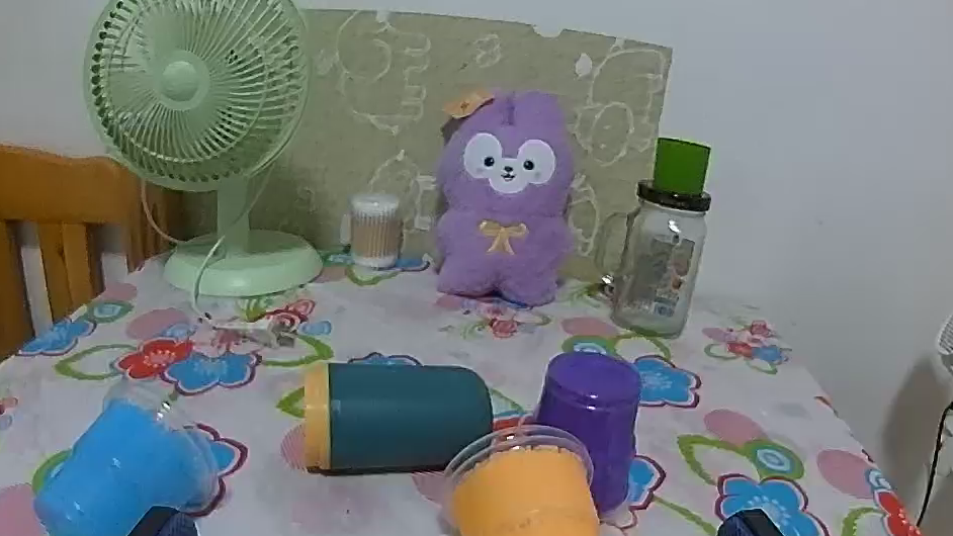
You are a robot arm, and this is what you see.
Q: how wide would u say the purple plush is
A: 124 mm.
Q: Report the point-to-point distance between the blue cup near (x=132, y=463) and the purple plush near (x=508, y=157).
A: 457 mm.
